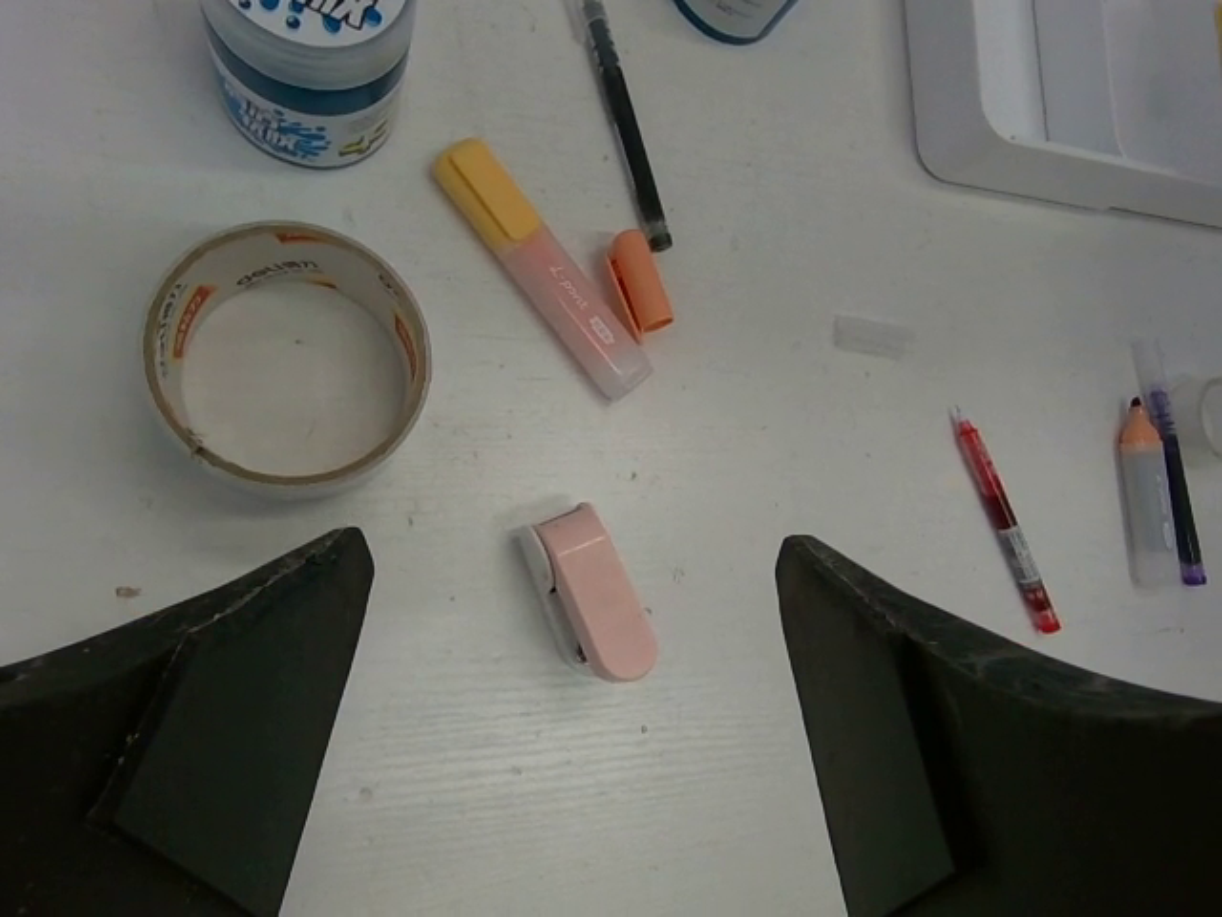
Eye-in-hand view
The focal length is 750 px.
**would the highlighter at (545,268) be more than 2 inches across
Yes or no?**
No

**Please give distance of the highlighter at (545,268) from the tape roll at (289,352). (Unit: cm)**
10.0 centimeters

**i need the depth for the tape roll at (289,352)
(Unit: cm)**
27.0 centimeters

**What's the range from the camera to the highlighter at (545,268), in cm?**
29.2 centimeters

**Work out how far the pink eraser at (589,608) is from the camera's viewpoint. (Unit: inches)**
10.2 inches

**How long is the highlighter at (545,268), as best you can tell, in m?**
0.116 meters

